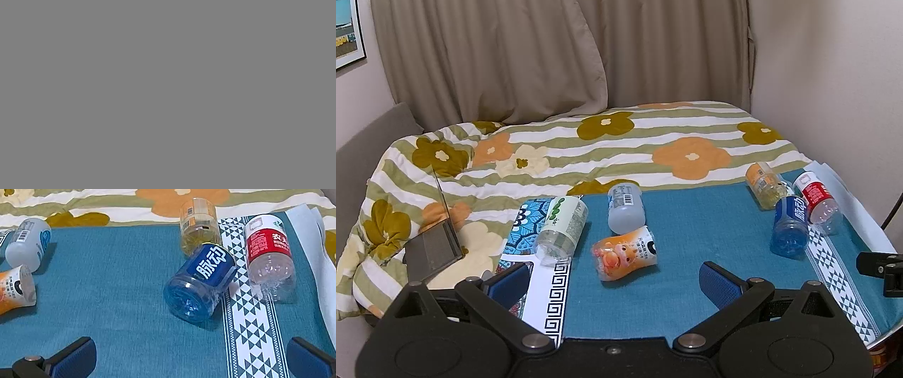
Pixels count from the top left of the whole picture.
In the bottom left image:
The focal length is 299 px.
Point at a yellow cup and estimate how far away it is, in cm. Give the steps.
Pixel: (198, 223)
Endpoints: (180, 229), (217, 222)
Size in pixels = √((217 - 180)² + (229 - 222)²) = 38 px
True size ≈ 5.5 cm
Distance from the camera = focal length × true size / size in pixels = 299 × 5.5 / 38 = 43.3 cm
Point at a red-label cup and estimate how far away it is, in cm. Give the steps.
Pixel: (268, 257)
Endpoints: (246, 260), (292, 256)
Size in pixels = √((292 - 246)² + (260 - 256)²) = 46 px
True size ≈ 6.2 cm
Distance from the camera = focal length × true size / size in pixels = 299 × 6.2 / 46 = 40.3 cm
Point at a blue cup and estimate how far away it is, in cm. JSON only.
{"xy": [200, 281], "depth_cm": 34.0}
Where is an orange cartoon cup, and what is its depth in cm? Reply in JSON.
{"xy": [3, 291], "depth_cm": 34.3}
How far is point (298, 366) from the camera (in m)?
0.119
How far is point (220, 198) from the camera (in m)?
0.899
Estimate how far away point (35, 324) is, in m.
0.366
